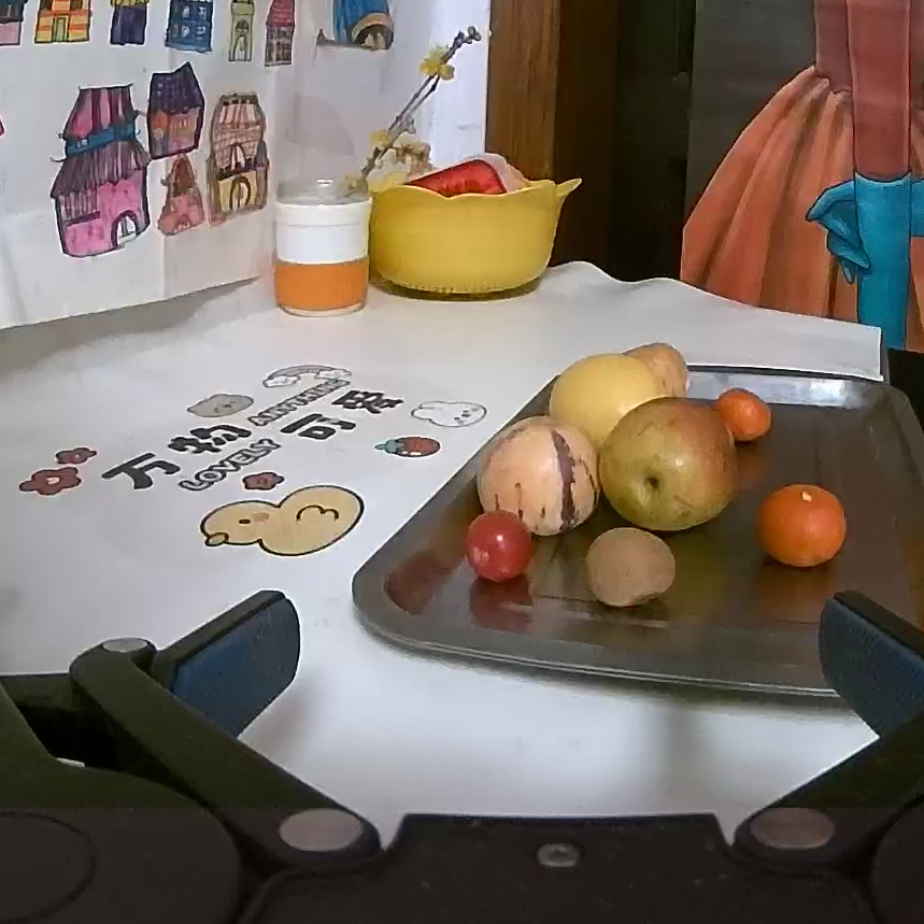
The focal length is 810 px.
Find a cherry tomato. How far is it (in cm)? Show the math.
Position in the image: (498, 544)
Edge pixels: (499, 512), (499, 581)
Size in pixels = 581 - 512 = 69 px
True size: about 2.4 cm
Distance = focal length * true size / size in pixels = 810 * 2.4 / 69 = 28.2 cm
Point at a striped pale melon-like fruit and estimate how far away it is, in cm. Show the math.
Position in the image: (540, 467)
Edge pixels: (490, 450), (596, 501)
Size in pixels = sqrt((596 - 490)^2 + (501 - 450)^2) = 118 px
True size: about 4.4 cm
Distance = focal length * true size / size in pixels = 810 * 4.4 / 118 = 30.2 cm
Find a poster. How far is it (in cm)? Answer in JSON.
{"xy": [923, 64], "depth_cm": 85.1}
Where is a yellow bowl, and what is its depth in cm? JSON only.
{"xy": [474, 243], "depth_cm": 66.6}
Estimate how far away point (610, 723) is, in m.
0.211
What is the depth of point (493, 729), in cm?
20.6
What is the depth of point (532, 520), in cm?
29.9
